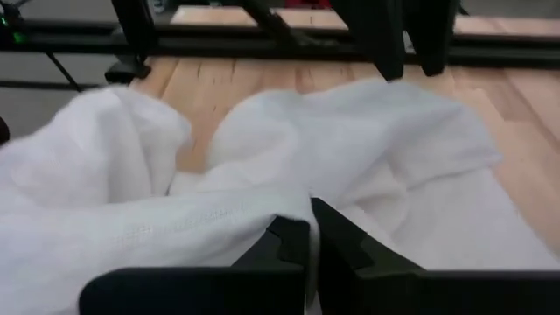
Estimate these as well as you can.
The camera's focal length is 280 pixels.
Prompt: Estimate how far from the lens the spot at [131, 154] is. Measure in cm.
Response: 15.0 centimeters

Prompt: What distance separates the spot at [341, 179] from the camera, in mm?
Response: 167 millimeters

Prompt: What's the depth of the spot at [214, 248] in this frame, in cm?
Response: 9.7 centimeters

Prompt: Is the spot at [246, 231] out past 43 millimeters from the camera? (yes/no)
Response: Yes

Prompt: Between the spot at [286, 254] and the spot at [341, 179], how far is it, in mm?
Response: 110 millimeters

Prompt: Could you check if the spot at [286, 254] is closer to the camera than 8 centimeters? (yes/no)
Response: Yes

